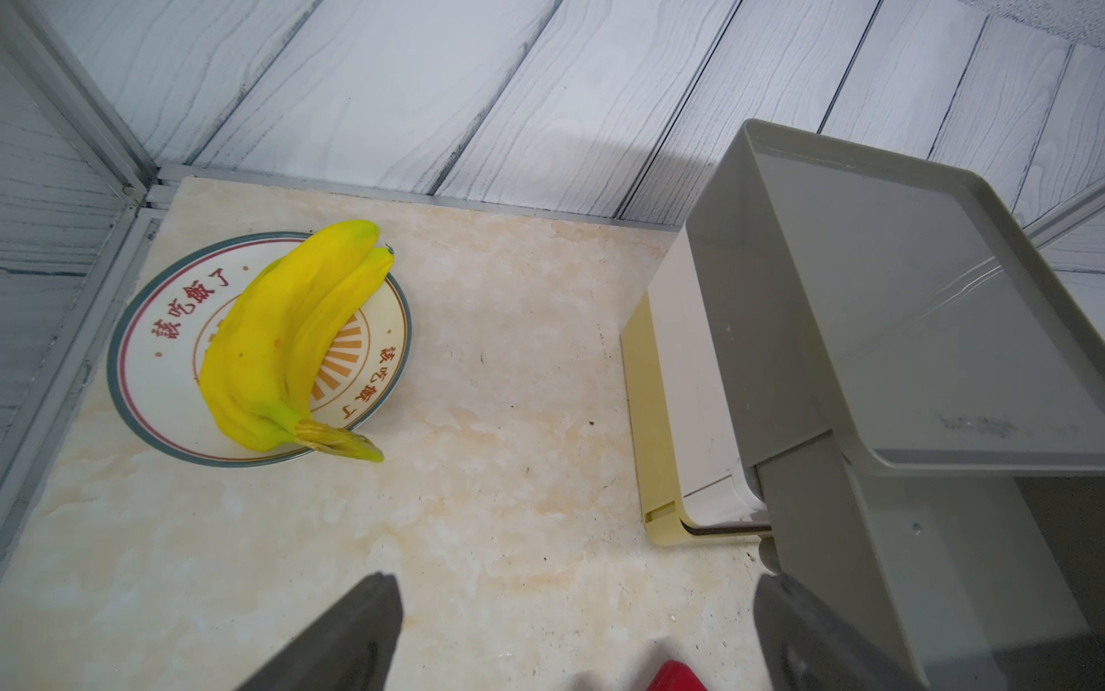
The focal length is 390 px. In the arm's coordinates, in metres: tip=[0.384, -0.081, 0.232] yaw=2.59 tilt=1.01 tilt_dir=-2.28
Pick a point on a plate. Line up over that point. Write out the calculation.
Plate: pixel (149, 311)
Where the gripper would land: (493, 596)
Gap right in the image ~ -0.277 m
Gap up in the image ~ 0.178 m
Image right, in the arm's axes = (cos(yaw), sin(yaw)) = (cos(2.59), sin(2.59)) = (-0.852, 0.524)
Image up, in the arm's axes = (-sin(yaw), cos(yaw)) = (-0.524, -0.852)
Move = gap right * image right + gap up * image up = -0.277 * (-0.852, 0.524) + 0.178 * (-0.524, -0.852) = (0.143, -0.297) m
New position = tip + move = (0.384, -0.081) + (0.143, -0.297) = (0.527, -0.378) m
Length of the move = sqrt(0.143**2 + (-0.297)**2) = 0.330 m
Lined up before moving (within 0.02 m)? 0.330 >= 0.02, so no
